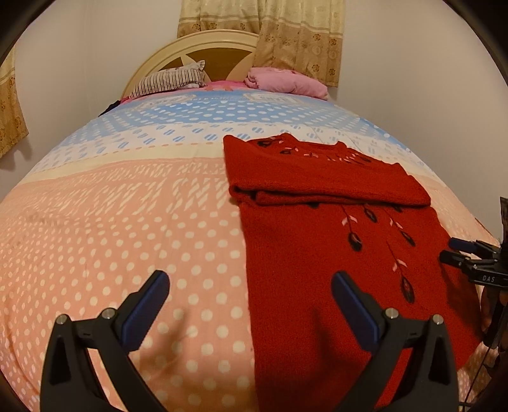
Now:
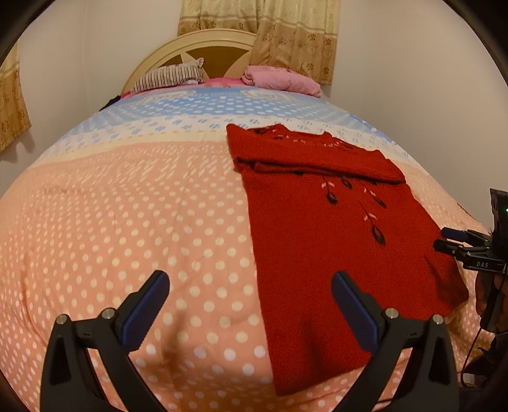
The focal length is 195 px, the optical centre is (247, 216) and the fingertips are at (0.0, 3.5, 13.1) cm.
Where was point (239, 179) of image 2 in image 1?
[236, 215]
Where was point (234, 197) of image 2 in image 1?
[228, 245]
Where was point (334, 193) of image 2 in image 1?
[357, 232]
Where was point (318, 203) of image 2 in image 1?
[338, 249]
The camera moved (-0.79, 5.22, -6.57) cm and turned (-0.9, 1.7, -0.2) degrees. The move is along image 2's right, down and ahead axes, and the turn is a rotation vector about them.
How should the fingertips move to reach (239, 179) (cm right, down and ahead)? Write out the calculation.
In image 1: (236, 215)
Lens distortion: small
Corrected for the turn = (236, 215) rotated by (0.9, -1.7, 0.2) degrees = (230, 212)
Shift in y = 212 - 179 = 33 px
Pixels from centre = 212 - 216 = -4 px
Depth = (focal length * move down - pixels from centre * move ahead) / shift = (195 * 5.22 - (-4) * (-6.57)) / 33 = (1017.9 - 26.28) / 33 = 991.62 / 33 = 30.0 cm
Right of the camera = (x - centre x) * depth / focal length = (239 - 247) * 30.0 / 195 = -1.2 cm
Down from the camera = (y - centre y) * depth / focal length = (179 - 216) * 30.0 / 195 = -5.7 cm
From the fingertips = (right, down, depth) - fingertips = (-1.2, -5.7, 30.0) - (0.0, 3.5, 13.1) = (-1.2, -9.2, 16.9) cm
Is that point where the fingertips would close? no
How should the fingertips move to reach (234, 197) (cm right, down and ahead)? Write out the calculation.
In image 1: (228, 245)
Lens distortion: small
Corrected for the turn = (228, 245) rotated by (0.9, -1.7, 0.2) degrees = (222, 242)
Shift in y = 242 - 197 = 45 px
Pixels from centre = 242 - 216 = 26 px
Depth = (focal length * move down - pixels from centre * move ahead) / shift = (195 * 5.22 - 26 * (-6.57)) / 45 = (1017.9 - (-170.82)) / 45 = 1188.72 / 45 = 26.4 cm
Right of the camera = (x - centre x) * depth / focal length = (234 - 247) * 26.4 / 195 = -1.8 cm
Down from the camera = (y - centre y) * depth / focal length = (197 - 216) * 26.4 / 195 = -2.6 cm
From the fingertips = (right, down, depth) - fingertips = (-1.8, -2.6, 26.4) - (0.0, 3.5, 13.1) = (-1.8, -6.1, 13.3) cm
Is that point where the fingertips would close? no
